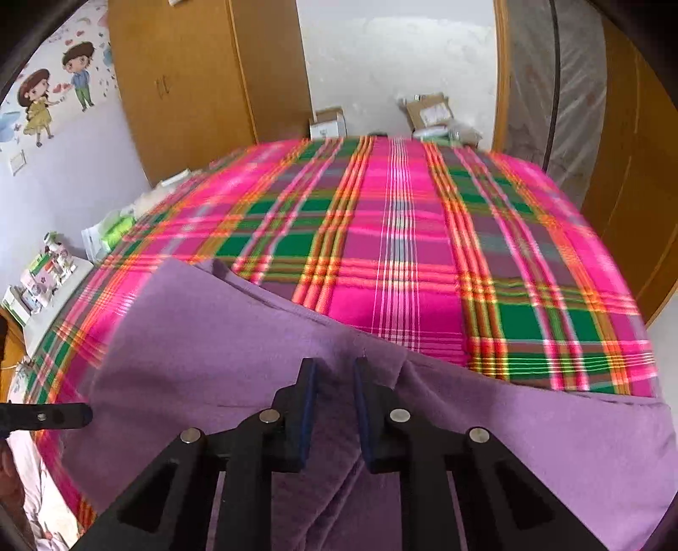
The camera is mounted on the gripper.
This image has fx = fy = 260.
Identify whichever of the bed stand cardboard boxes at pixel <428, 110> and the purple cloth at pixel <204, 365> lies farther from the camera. the bed stand cardboard boxes
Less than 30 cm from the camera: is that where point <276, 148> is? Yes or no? no
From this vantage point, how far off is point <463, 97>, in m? approximately 0.851 m
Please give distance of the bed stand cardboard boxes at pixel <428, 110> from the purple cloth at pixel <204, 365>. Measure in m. approximately 1.232 m
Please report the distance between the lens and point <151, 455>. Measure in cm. approximately 10.9 cm
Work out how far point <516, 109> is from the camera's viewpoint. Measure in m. approximately 0.919 m
